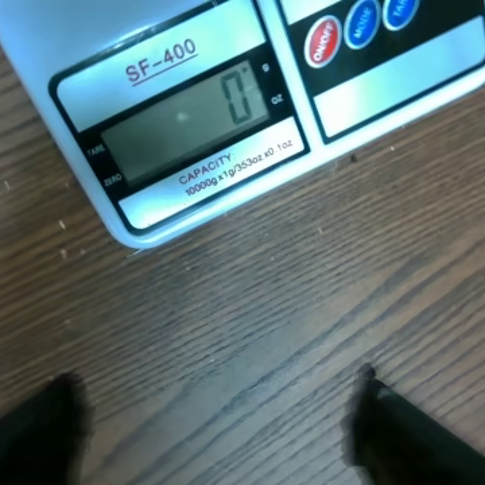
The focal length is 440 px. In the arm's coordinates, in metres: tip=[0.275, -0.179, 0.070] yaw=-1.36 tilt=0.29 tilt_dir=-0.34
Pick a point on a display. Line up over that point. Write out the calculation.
Display: at (217, 108)
Going straight down, the gripper lands at: (193, 286)
Gap right in the image ≈ 0.007 m
Gap up in the image ≈ 0.065 m
Image right, in the arm's axes = (cos(yaw), sin(yaw)) = (cos(-1.36), sin(-1.36)) = (0.209, -0.978)
Image up, in the arm's axes = (-sin(yaw), cos(yaw)) = (0.978, 0.209)
Move = gap right × image right + gap up × image up = 0.007 × (0.209, -0.978) + 0.065 × (0.978, 0.209) = (0.065, 0.007) m
Target = tip + move = (0.275, -0.179) + (0.065, 0.007) = (0.340, -0.172) m
Distance to move = √(0.065² + 0.007²) = 0.065 m
Lined up before the move (within 0.02 m)? 0.065 ≥ 0.02, so no
